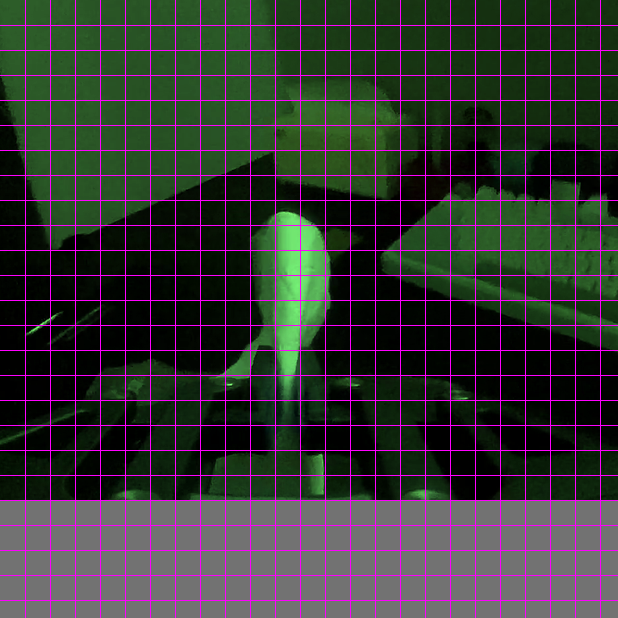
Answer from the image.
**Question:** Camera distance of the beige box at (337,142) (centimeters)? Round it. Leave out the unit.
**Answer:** 50

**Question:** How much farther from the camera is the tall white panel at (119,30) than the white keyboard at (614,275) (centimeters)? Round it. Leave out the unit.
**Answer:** 65

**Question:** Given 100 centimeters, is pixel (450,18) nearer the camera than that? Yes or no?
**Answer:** yes

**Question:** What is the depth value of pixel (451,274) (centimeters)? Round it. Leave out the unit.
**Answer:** 34

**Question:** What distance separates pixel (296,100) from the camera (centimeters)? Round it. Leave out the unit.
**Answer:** 56

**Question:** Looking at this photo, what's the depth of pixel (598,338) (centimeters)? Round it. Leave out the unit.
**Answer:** 27

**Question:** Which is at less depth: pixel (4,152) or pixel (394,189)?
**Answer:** pixel (394,189)

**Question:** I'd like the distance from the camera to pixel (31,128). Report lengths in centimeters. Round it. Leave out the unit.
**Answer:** 104

